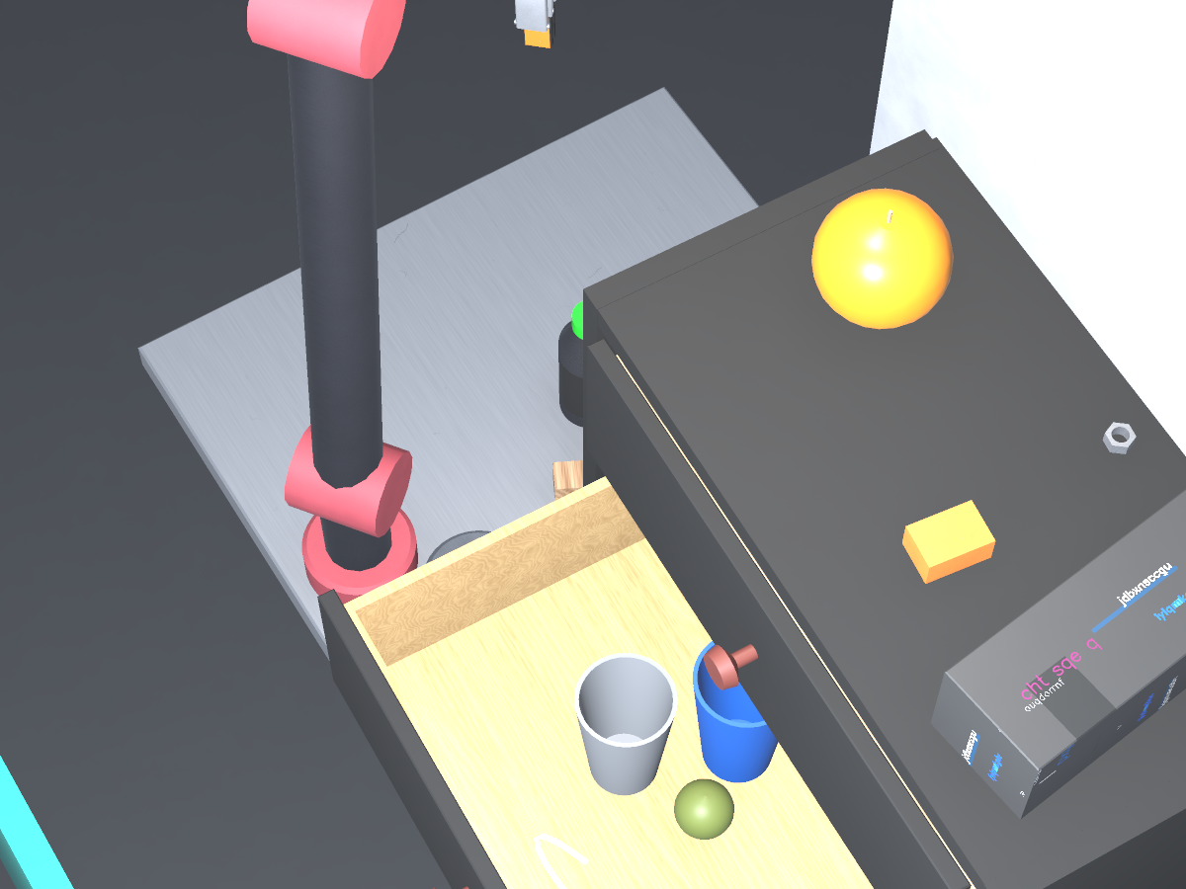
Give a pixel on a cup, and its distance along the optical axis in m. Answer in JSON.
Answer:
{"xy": [625, 714], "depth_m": 1.771}

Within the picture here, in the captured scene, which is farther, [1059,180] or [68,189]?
[68,189]

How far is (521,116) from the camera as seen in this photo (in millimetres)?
3122

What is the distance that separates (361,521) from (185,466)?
1.01 m

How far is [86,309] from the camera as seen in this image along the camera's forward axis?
298.4cm

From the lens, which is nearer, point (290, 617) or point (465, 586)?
point (465, 586)

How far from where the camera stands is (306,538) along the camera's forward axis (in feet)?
6.63

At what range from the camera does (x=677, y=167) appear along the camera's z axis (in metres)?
2.24

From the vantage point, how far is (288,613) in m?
2.79

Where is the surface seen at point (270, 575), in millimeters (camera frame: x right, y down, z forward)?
(-342, 139, 2815)

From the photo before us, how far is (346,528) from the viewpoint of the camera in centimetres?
195.0

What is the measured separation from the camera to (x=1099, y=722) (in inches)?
55.45

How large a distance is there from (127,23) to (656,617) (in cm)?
160.7

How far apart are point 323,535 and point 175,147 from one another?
1.21 metres

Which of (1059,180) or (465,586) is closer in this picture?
(465,586)

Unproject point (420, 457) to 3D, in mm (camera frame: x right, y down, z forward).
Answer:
(-136, 11, 2097)

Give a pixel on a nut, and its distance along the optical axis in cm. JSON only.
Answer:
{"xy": [1122, 431], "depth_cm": 157.3}

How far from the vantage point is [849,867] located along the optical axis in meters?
1.75

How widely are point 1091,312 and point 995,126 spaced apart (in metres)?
0.18
